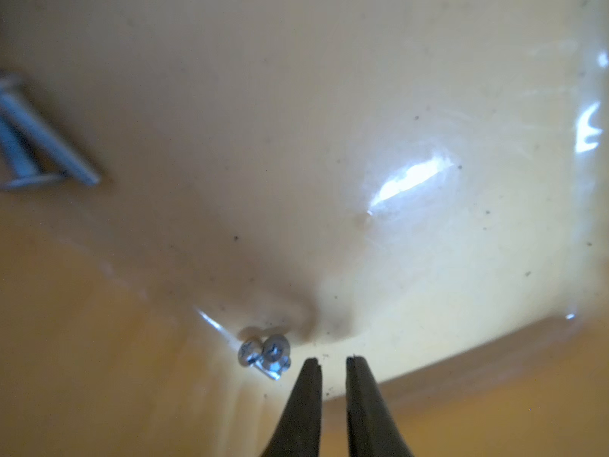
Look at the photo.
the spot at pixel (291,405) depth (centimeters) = 7.2
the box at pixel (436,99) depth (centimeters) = 5.9
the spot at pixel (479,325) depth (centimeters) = 10.2
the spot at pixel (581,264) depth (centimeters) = 8.5
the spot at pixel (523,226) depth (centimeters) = 7.8
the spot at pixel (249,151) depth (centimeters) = 6.5
